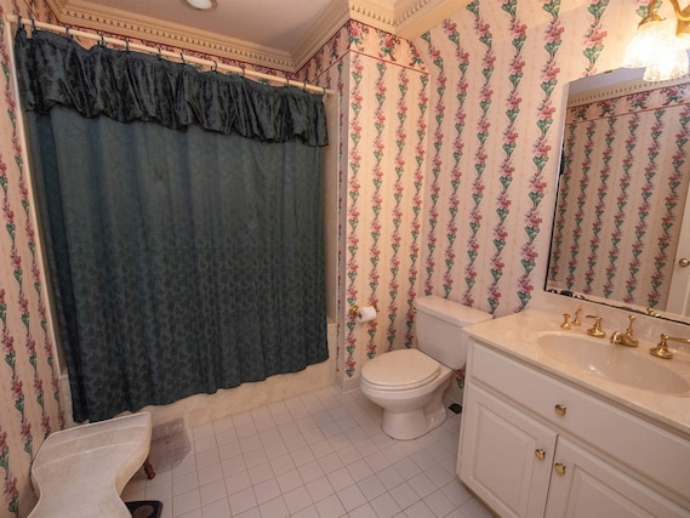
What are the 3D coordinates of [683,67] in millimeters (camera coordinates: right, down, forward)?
(1132, -641, 1023)

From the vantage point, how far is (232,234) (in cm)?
182

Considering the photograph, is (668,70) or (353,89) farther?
(353,89)

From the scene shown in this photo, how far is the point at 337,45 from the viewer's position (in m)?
1.88

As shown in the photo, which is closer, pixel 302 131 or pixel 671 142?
pixel 671 142

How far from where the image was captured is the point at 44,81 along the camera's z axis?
133 centimetres

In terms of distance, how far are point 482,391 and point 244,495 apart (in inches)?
46.0

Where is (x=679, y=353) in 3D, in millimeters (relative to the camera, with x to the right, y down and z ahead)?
(1203, 340, 1099)

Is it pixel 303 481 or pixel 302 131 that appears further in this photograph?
pixel 302 131

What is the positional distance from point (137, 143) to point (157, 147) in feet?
0.27

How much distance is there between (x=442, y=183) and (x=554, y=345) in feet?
3.81

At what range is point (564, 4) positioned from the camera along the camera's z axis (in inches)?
52.0

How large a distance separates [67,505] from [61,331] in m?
0.81

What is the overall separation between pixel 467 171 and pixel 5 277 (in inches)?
85.3

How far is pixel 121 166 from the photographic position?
1537 mm

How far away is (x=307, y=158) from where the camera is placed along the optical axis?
78.0 inches

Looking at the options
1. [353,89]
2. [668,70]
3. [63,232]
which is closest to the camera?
[668,70]

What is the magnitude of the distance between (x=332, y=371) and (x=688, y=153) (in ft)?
6.95

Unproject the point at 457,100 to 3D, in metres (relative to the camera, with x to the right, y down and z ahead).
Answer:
(0.68, -0.96, 1.87)

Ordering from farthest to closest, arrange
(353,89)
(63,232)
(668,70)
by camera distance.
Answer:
(353,89) > (63,232) > (668,70)

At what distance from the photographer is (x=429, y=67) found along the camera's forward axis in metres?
2.01

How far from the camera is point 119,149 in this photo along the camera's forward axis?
5.00 feet

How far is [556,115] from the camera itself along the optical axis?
142cm
